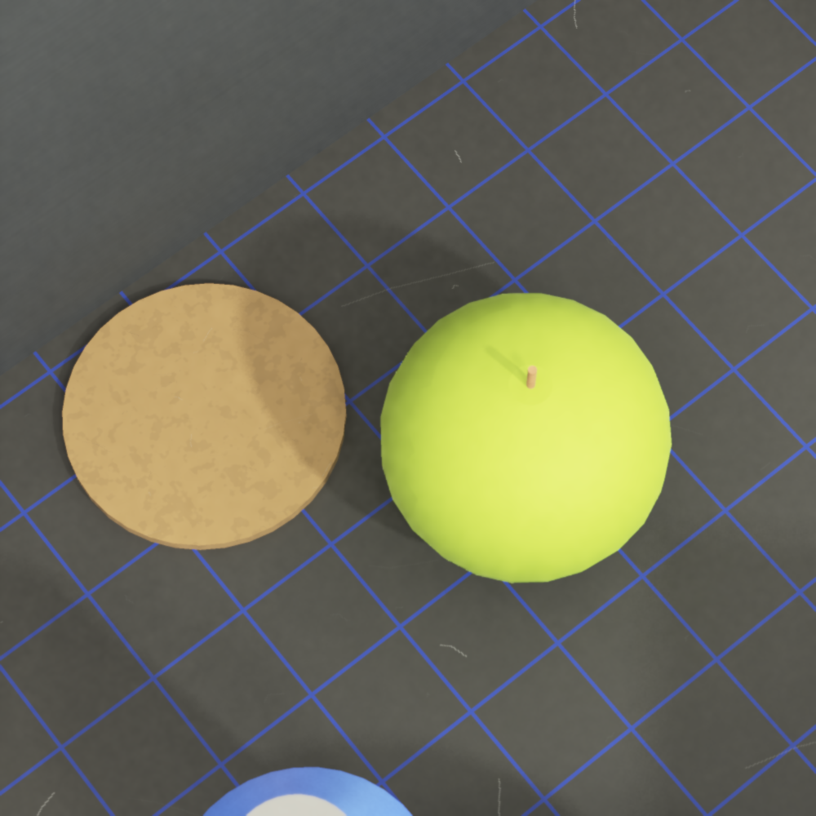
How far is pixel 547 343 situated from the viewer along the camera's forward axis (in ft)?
2.024

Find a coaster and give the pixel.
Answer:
[204, 416]

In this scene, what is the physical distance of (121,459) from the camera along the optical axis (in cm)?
68.1

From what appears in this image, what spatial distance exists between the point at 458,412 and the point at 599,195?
0.446 ft

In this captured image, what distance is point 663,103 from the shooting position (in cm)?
73.2

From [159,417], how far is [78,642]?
0.240 feet

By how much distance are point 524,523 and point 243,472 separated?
0.106m

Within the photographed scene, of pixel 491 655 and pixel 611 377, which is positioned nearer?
pixel 611 377

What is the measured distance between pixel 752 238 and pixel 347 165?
131mm

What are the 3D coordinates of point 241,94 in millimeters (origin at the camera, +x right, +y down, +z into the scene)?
(-49, -92, 660)

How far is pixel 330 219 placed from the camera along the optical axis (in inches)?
28.19

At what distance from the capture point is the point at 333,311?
70.4 centimetres

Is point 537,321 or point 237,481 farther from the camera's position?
point 237,481

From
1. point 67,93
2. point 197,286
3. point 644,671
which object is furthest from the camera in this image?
point 197,286

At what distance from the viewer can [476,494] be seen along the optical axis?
0.611m

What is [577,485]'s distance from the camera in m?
0.609

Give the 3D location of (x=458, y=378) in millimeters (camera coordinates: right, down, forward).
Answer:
(14, -8, 615)

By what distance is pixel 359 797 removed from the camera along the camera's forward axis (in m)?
0.525
